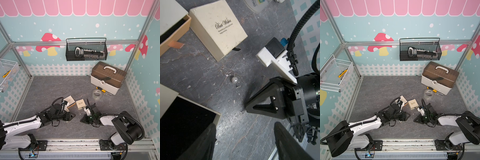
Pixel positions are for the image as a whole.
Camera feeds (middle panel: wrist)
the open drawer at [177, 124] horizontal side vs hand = left
